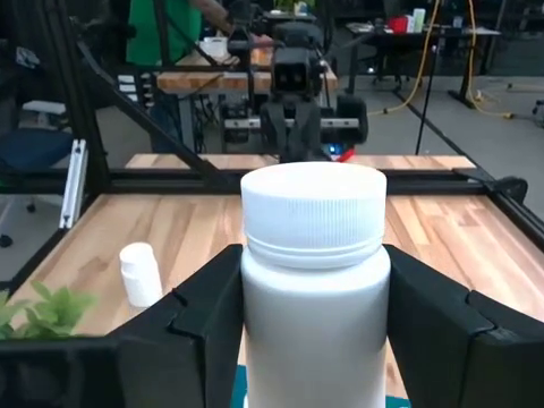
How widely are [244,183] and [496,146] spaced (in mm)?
3601

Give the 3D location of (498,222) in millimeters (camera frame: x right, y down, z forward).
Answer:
(375, 31, 596)

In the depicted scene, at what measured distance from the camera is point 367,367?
0.09 m

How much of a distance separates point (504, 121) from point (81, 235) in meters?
4.15

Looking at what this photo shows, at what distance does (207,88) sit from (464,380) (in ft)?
5.29

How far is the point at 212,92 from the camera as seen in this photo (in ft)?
5.15

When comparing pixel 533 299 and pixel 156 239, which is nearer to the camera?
pixel 533 299

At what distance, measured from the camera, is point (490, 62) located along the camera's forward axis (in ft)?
15.48

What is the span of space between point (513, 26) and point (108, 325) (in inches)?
213.37

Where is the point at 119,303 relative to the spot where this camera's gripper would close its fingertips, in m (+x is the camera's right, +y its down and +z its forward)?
(-0.199, 0.103, 0.344)

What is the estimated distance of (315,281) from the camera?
0.257 feet

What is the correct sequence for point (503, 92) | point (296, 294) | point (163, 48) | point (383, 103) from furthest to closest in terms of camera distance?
1. point (503, 92)
2. point (383, 103)
3. point (163, 48)
4. point (296, 294)

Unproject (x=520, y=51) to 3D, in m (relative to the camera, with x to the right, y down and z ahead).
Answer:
(3.200, -1.960, 4.577)

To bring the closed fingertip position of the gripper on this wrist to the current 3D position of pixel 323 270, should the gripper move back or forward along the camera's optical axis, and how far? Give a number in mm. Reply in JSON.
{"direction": "back", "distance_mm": 30}

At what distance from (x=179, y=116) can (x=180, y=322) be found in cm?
174.5

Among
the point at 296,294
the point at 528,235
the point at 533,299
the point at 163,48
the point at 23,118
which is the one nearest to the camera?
the point at 296,294

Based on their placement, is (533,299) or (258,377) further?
(533,299)

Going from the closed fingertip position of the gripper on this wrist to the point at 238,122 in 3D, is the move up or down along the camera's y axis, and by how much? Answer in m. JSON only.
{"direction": "up", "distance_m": 0.121}

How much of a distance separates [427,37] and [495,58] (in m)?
1.75

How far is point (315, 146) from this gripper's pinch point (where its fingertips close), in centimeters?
36.1

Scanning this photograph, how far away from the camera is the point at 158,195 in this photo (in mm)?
686

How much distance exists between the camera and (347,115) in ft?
1.49

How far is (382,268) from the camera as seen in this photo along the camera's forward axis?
3.33 inches

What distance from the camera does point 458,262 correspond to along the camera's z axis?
1.683ft

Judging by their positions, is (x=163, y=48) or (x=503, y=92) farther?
(x=503, y=92)

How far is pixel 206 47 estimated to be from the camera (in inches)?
70.26

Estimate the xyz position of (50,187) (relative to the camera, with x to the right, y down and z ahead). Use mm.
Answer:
(-408, -30, 688)
